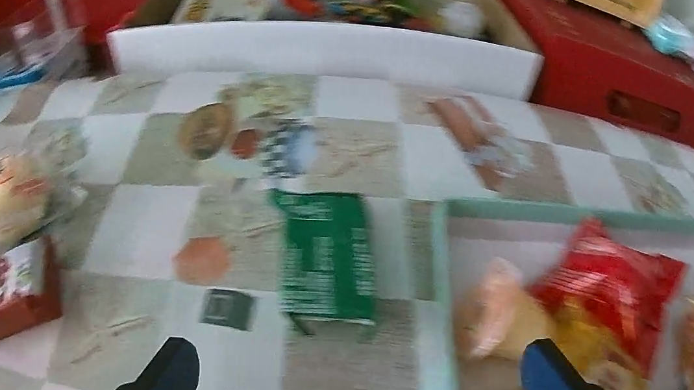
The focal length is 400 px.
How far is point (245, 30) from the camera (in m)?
0.304
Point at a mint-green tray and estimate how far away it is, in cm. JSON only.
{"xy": [487, 209], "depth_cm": 20.8}
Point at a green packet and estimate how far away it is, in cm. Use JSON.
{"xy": [328, 259], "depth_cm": 17.8}
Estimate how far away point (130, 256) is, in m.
0.194
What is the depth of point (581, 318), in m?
0.150
